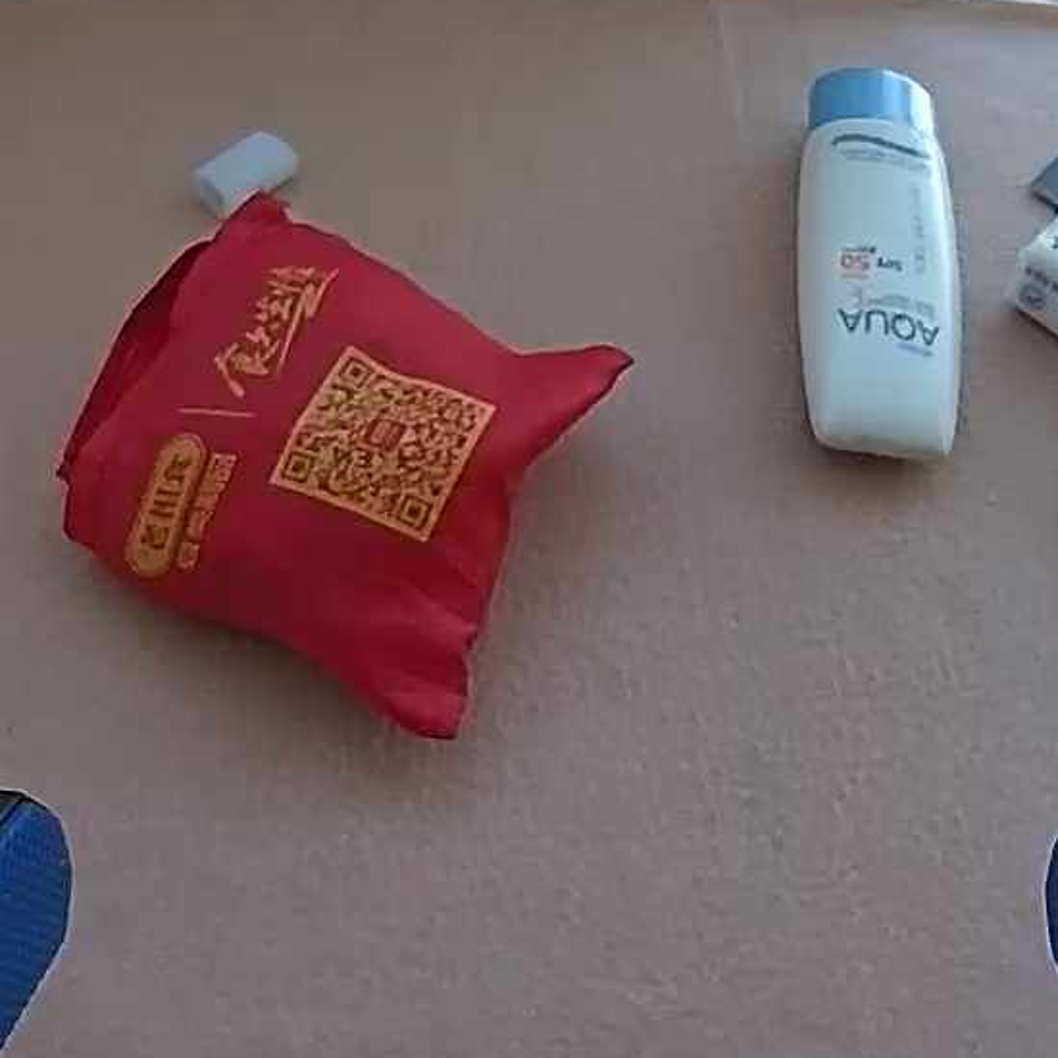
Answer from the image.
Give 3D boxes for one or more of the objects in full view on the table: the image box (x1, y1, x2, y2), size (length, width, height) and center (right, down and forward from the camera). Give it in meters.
- red bag: [60, 196, 629, 739], [0.112, 0.091, 0.049], [-0.050, -0.017, 0.267] m
- white bottle: [798, 69, 962, 460], [0.133, 0.044, 0.029], [0.095, -0.075, 0.317] m

